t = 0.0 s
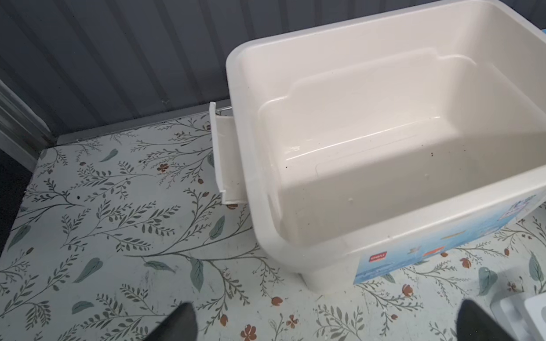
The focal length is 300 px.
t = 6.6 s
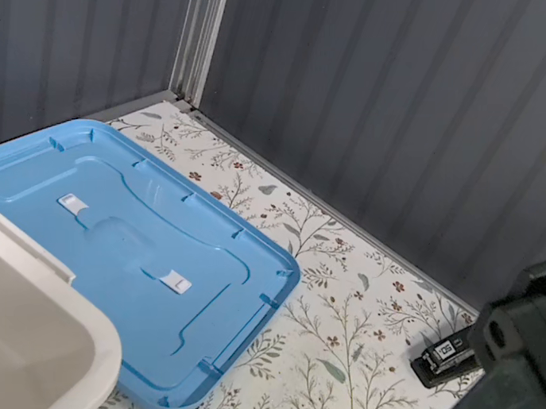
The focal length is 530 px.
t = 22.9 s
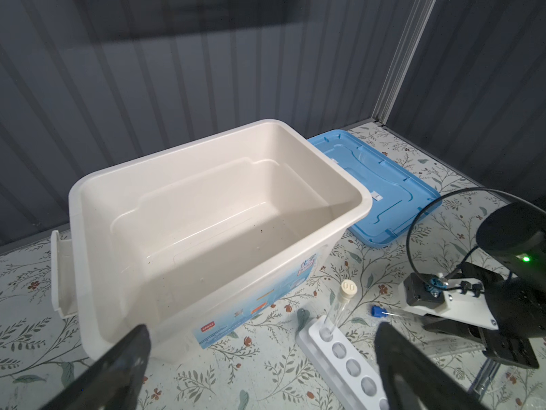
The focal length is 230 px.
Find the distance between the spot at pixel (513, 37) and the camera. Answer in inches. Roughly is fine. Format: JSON {"value_in": 20}
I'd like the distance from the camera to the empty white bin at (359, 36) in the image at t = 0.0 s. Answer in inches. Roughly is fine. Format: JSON {"value_in": 13}
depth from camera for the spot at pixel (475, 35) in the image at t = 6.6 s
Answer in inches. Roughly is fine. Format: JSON {"value_in": 25}
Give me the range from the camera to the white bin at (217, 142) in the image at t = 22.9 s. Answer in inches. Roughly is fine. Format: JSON {"value_in": 14}
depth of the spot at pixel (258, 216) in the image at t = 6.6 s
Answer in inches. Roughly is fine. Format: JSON {"value_in": 27}
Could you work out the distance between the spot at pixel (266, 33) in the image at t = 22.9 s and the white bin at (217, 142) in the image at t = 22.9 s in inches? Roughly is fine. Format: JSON {"value_in": 10}
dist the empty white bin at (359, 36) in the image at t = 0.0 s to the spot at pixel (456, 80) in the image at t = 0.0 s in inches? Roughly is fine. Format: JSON {"value_in": 7}
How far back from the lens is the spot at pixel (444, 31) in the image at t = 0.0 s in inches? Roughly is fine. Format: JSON {"value_in": 13}
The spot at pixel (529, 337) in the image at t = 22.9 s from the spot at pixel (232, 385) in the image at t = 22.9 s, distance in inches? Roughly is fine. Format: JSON {"value_in": 13}
